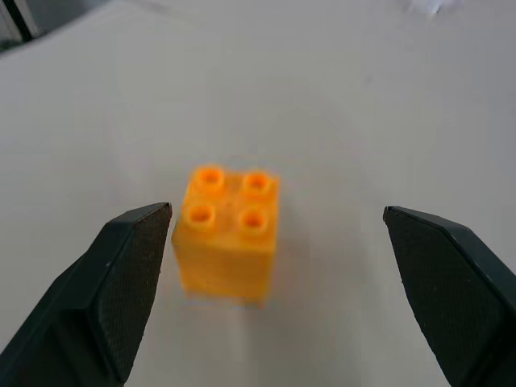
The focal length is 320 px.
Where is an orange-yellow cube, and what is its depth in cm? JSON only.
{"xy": [229, 234], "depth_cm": 9.7}
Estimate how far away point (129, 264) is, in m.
0.069
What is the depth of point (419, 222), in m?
0.082
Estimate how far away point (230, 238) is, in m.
0.097
